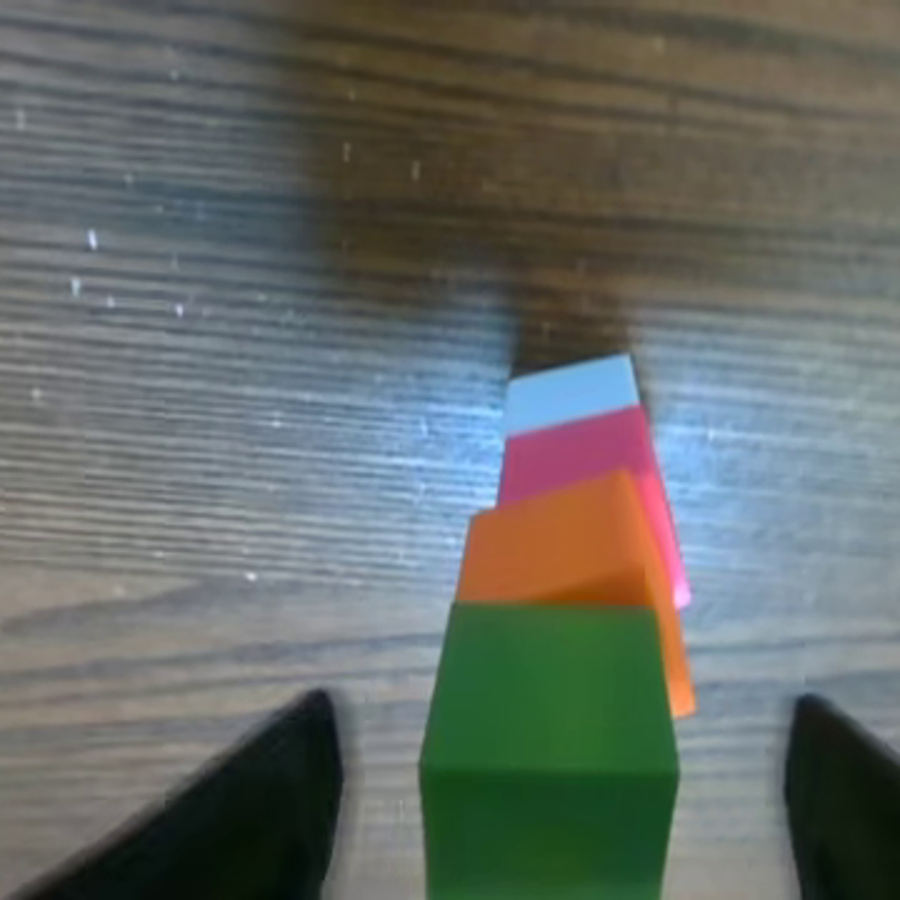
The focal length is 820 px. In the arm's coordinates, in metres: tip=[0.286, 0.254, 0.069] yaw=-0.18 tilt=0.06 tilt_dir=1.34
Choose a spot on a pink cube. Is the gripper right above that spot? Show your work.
Pink cube: at (578, 456)
Going straight down, the gripper lands at: (563, 709)
Error right in the picture: about 0.001 m
Error up in the picture: about 0.012 m
Picture right, in the arm's axes = (cos(yaw), sin(yaw)) = (cos(-0.18), sin(-0.18)) = (0.984, -0.179)
Picture up, in the arm's axes = (-sin(yaw), cos(yaw)) = (0.179, 0.984)
Move = error right * picture right + error up * picture up = 0.001 * (0.984, -0.179) + 0.012 * (0.179, 0.984) = (0.003, 0.012) m
Goal = tip + move = (0.286, 0.254) + (0.003, 0.012) = (0.289, 0.266) m
Length of the move = sqrt(0.003^2 + 0.012^2) = 0.012 m
Lined up (within 0.02 m)? 0.012 < 0.02, so yes
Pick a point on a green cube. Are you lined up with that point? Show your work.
Green cube: at (546, 736)
Going straight down, the gripper lands at: (563, 709)
Error right in the picture: about -0.002 m
Error up in the picture: about 0.011 m, after correcting for the viewing angle (in raw pixels, the point is below the landing spot)
Picture right, in the arm's axes = (cos(yaw), sin(yaw)) = (cos(-0.18), sin(-0.18)) = (0.984, -0.179)
Picture up, in the arm's axes = (-sin(yaw), cos(yaw)) = (0.179, 0.984)
Move = error right * picture right + error up * picture up = -0.002 * (0.984, -0.179) + 0.011 * (0.179, 0.984) = (0.000, 0.011) m
Goal = tip + move = (0.286, 0.254) + (0.000, 0.011) = (0.286, 0.265) m
Length of the move = sqrt(0.000^2 + 0.011^2) = 0.011 m
Lined up (within 0.02 m)? 0.011 < 0.02, so yes
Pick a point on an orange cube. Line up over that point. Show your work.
Orange cube: at (561, 556)
Going straight down, the gripper lands at: (563, 709)
Error right in the picture: about -0.001 m
Error up in the picture: about 0.012 m
Picture right, in the arm's axes = (cos(yaw), sin(yaw)) = (cos(-0.18), sin(-0.18)) = (0.984, -0.179)
Picture up, in the arm's axes = (-sin(yaw), cos(yaw)) = (0.179, 0.984)
Move = error right * picture right + error up * picture up = -0.001 * (0.984, -0.179) + 0.012 * (0.179, 0.984) = (0.001, 0.012) m
Goal = tip + move = (0.286, 0.254) + (0.001, 0.012) = (0.287, 0.266) m
Length of the move = sqrt(0.001^2 + 0.012^2) = 0.012 m
Lined up before moving (within 0.02 m)? 0.012 < 0.02, so yes
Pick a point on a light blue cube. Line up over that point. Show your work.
Light blue cube: at (571, 396)
Going straight down, the gripper lands at: (563, 709)
Error right in the picture: about -0.001 m
Error up in the picture: about 0.014 m
Picture right, in the arm's axes = (cos(yaw), sin(yaw)) = (cos(-0.18), sin(-0.18)) = (0.984, -0.179)
Picture up, in the arm's axes = (-sin(yaw), cos(yaw)) = (0.179, 0.984)
Move = error right * picture right + error up * picture up = -0.001 * (0.984, -0.179) + 0.014 * (0.179, 0.984) = (0.002, 0.014) m
Goal = tip + move = (0.286, 0.254) + (0.002, 0.014) = (0.288, 0.268) m
Length of the move = sqrt(0.002^2 + 0.014^2) = 0.014 m
Lined up before moving (within 0.02 m)? 0.014 < 0.02, so yes
